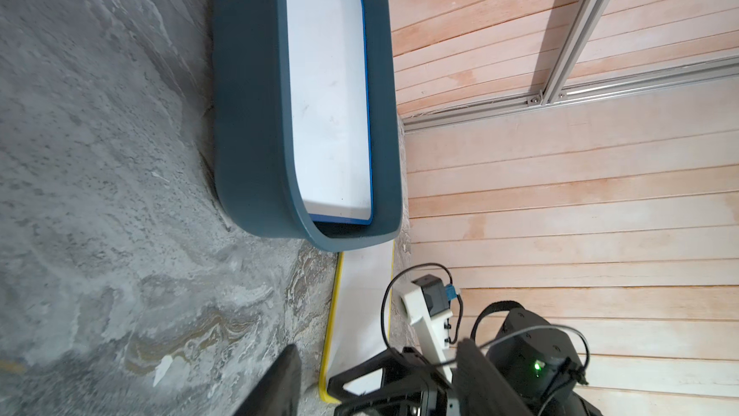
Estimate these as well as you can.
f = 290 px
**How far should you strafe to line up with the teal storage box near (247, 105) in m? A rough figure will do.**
0.08 metres left

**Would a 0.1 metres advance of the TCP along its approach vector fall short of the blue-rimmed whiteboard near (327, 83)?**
Yes

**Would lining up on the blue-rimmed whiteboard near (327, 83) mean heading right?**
No

